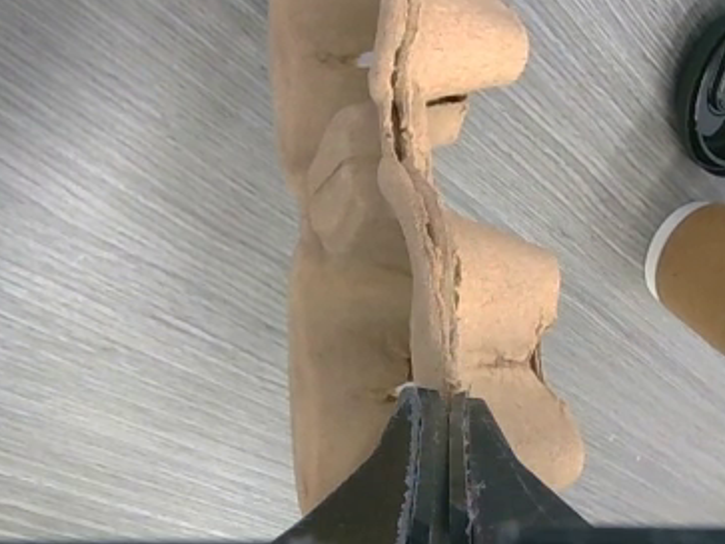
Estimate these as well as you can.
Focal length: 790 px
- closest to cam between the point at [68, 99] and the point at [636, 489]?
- The nearer to the camera, of the point at [68, 99] and the point at [636, 489], is the point at [68, 99].
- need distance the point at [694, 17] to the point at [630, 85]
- The straight-line distance between the point at [694, 17] and the point at [630, 85] is 4.6 cm.
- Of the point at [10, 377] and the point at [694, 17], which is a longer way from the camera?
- Of the point at [10, 377] and the point at [694, 17], the one with the larger depth is the point at [694, 17].
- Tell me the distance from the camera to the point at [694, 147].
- Relative to the camera, the point at [694, 147] sits at a depth of 37.1 cm.
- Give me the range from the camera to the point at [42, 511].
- Measured from the camera, the point at [42, 511] is 33.1 cm away.
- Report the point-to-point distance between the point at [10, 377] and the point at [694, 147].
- The point at [10, 377] and the point at [694, 147] sit about 31.6 cm from each other.
